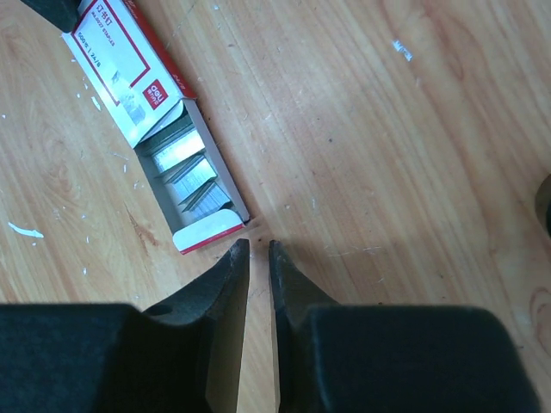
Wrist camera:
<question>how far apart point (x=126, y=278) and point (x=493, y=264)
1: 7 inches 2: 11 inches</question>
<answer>1</answer>
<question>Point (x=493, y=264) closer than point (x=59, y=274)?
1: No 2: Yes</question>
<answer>2</answer>
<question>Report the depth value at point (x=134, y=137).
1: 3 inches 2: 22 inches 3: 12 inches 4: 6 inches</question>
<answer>4</answer>
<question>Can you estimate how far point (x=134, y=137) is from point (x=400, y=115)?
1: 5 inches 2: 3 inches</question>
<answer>1</answer>
